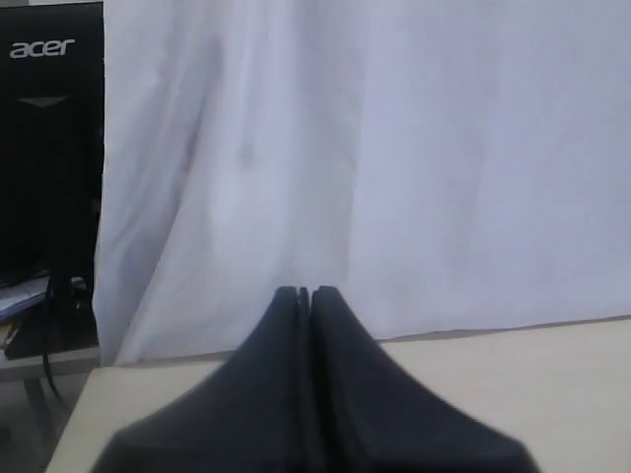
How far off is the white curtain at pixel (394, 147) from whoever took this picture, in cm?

The distance between the lens and the white curtain at pixel (394, 147) is 67.5 centimeters.

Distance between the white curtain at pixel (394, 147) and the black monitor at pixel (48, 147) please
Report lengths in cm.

The segment joining the white curtain at pixel (394, 147) and the black monitor at pixel (48, 147) has a length of 50.9 centimeters.

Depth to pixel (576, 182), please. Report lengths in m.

From where the picture was taken, pixel (576, 182) is about 0.720 meters away.

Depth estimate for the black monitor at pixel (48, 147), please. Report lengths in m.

The black monitor at pixel (48, 147) appears at a camera distance of 0.728 meters.

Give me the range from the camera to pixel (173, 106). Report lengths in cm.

The camera is separated from pixel (173, 106) by 62.9 centimeters.

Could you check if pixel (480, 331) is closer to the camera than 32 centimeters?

No

